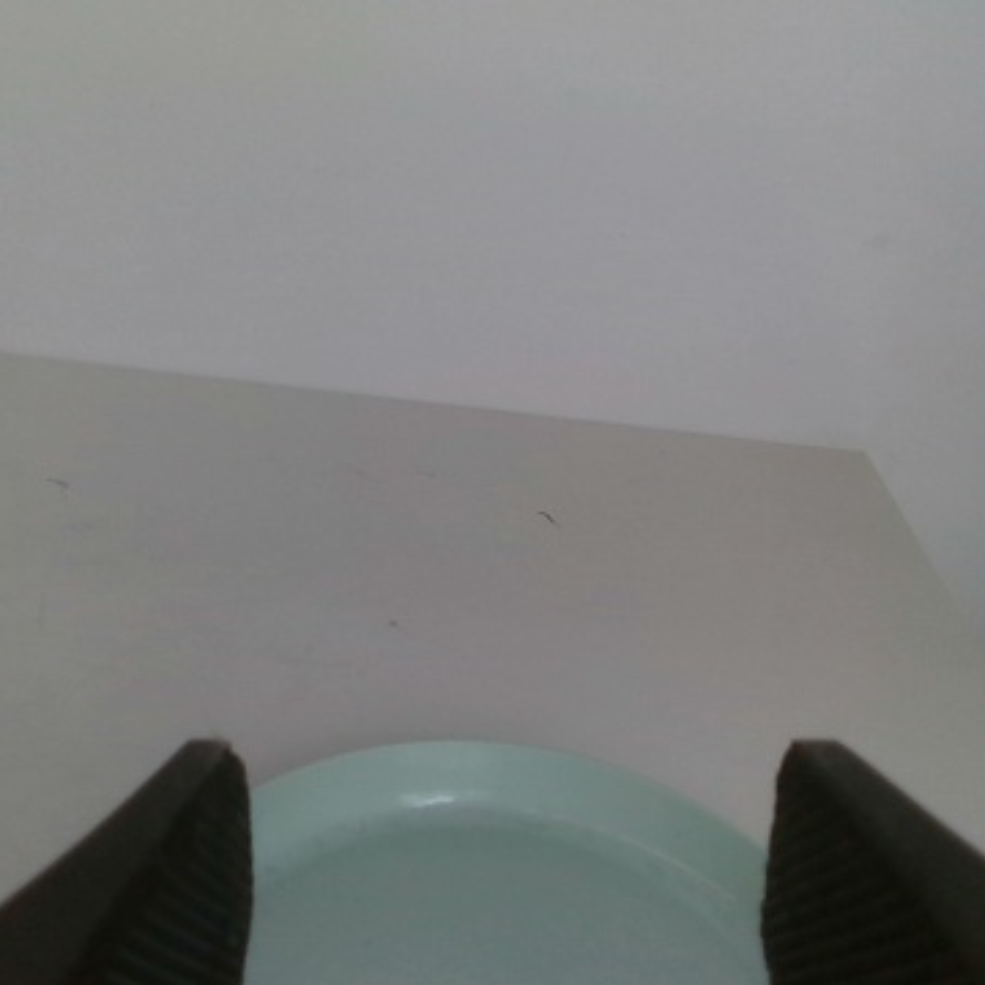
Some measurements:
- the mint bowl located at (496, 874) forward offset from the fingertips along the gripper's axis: 18.3 centimeters
